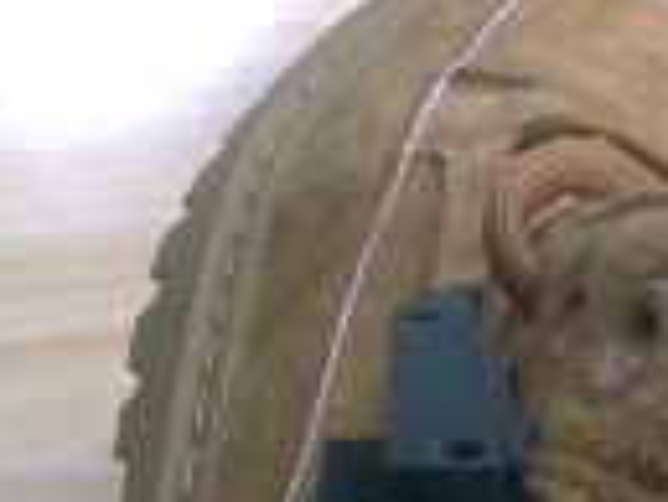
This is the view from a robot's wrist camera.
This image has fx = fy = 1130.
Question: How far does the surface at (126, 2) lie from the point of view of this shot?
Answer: 454 mm

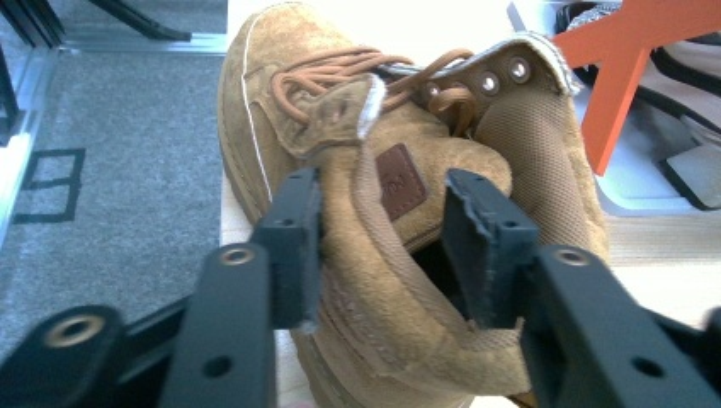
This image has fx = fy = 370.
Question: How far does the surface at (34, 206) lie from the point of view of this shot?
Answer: 807 mm

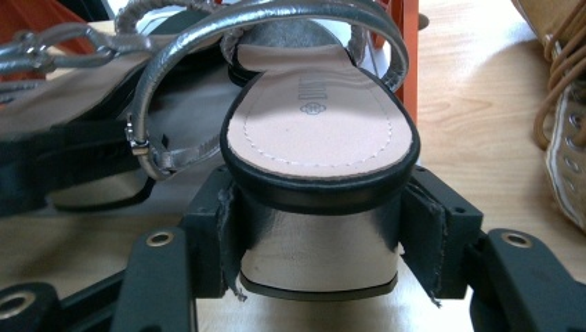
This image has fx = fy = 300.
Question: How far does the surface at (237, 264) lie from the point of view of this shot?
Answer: 81 mm

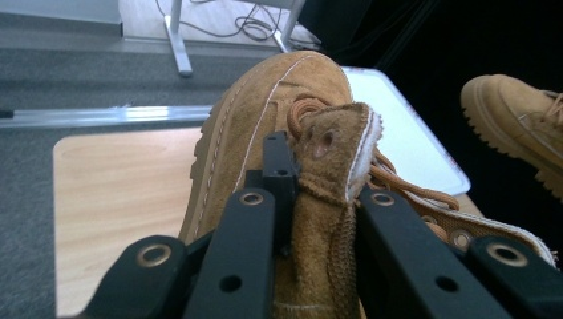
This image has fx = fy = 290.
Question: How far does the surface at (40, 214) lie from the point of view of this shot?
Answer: 869 mm

